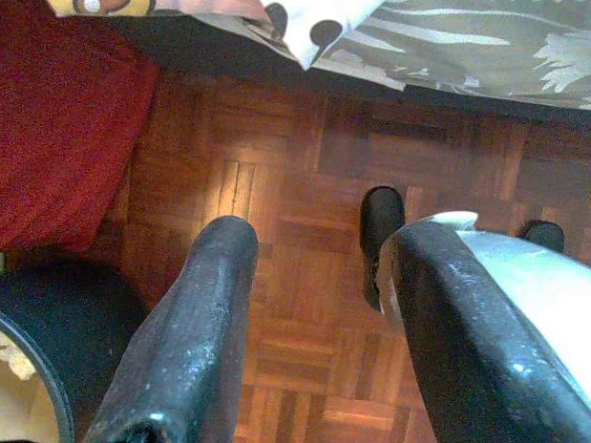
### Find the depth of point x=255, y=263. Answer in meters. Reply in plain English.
Depth: 0.095 m.

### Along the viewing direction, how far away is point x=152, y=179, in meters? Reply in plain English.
Its depth is about 0.649 m.

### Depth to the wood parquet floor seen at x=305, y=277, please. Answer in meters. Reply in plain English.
I'd estimate 0.656 m.

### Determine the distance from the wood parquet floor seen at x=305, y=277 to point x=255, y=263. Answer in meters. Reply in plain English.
About 0.568 m apart.

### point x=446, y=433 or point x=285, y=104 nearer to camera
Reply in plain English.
Point x=446, y=433, it seems.

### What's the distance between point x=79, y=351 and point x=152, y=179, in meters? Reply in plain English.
Somewhere around 0.292 m.

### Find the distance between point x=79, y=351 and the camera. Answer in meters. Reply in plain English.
Maybe 0.469 m.

